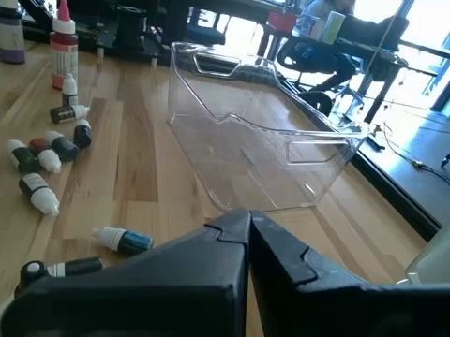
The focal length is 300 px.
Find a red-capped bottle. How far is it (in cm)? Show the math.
Position in the image: (63, 36)
Edge pixels: (51, 44), (77, 44)
Size in the image = 77 − 51 = 26 px
Real size ≈ 3.5 cm
Distance from the camera = focal length × real size ÷ size in the image = 300 × 3.5 ÷ 26 = 40.4 cm
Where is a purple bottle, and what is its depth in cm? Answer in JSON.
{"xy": [7, 17], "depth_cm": 44.0}
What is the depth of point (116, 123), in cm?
40.7
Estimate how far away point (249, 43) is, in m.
3.12
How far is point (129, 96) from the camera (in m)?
0.49
